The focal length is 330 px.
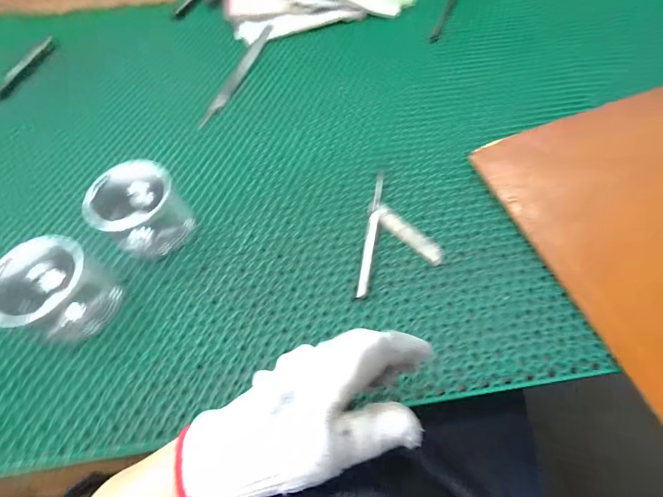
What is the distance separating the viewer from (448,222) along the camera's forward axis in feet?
1.190

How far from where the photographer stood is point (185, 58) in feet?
2.025

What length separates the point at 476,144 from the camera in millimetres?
414

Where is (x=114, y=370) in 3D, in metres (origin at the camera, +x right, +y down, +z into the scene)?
(-0.205, 0.115, 0.311)

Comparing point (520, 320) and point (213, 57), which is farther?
point (213, 57)

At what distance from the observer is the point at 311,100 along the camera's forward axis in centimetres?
46.9

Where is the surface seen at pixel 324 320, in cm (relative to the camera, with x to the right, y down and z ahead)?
(-0.7, 7.1, 32.3)

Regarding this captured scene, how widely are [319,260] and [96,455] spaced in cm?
25.7

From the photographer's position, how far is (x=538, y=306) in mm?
313

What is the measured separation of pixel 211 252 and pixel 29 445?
22.3 cm

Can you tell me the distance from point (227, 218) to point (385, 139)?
0.225m

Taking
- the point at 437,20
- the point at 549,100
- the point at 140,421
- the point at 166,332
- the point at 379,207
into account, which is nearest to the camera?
the point at 140,421

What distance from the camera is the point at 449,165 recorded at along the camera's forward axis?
0.401 m

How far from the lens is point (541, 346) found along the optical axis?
0.295 metres

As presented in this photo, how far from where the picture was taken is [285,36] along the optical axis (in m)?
0.536

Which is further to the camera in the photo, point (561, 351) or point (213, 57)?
point (213, 57)

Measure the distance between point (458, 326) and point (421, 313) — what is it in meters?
0.036

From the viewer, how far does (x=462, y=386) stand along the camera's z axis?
0.944ft

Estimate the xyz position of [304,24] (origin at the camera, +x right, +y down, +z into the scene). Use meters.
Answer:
(-0.044, -0.367, 0.540)

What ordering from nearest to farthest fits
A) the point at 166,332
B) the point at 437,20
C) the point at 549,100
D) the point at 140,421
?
the point at 140,421
the point at 166,332
the point at 549,100
the point at 437,20

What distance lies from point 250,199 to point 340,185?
0.357 ft
